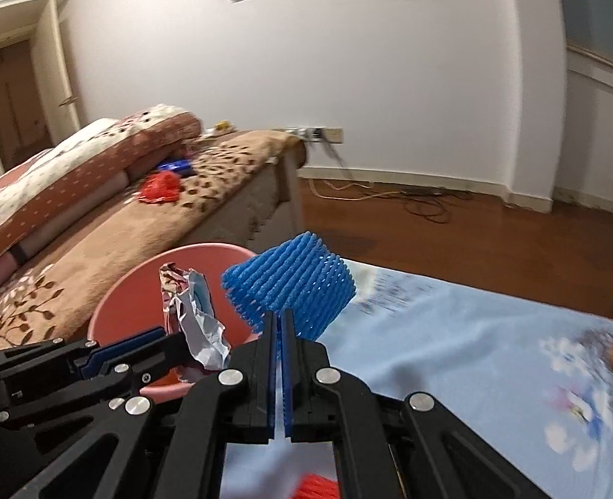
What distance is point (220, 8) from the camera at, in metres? 1.317 m
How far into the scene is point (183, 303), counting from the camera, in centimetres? 15.9 cm
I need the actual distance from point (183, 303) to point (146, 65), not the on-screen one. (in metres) 2.335 m
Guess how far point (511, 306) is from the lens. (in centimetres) 27.1 cm
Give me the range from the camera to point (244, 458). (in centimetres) 19.1 cm
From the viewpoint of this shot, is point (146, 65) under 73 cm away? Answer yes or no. No
